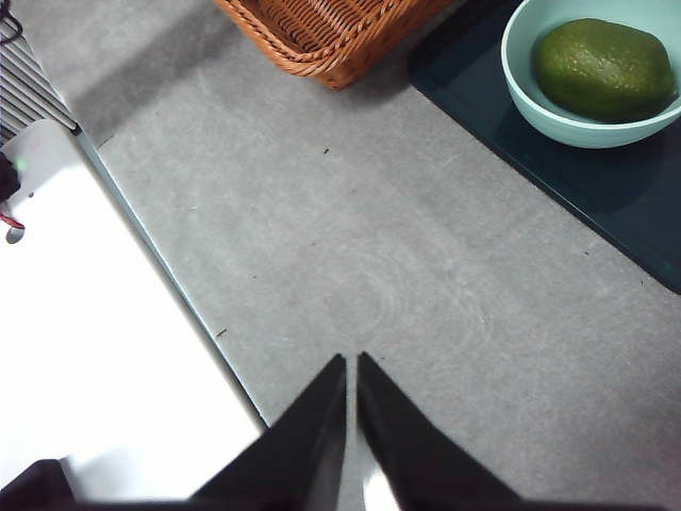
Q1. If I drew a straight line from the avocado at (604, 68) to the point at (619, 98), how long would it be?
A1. 0.020 m.

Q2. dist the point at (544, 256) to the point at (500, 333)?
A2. 0.058 m.

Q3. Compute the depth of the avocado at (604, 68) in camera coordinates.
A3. 0.287 m.

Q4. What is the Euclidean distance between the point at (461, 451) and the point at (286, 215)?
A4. 0.302 m.

